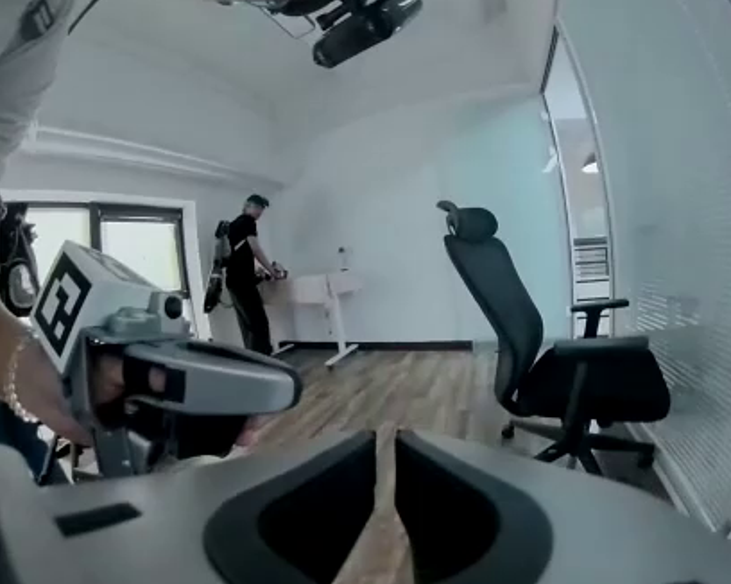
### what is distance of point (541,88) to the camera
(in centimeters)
176.4 centimeters.

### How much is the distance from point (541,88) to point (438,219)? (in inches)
60.4 inches.

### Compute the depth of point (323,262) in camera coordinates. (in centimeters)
294.1 centimeters.

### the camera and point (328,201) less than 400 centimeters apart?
Yes.

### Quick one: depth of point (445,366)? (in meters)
2.156 meters.

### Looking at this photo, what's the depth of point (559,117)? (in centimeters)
178.5 centimeters.

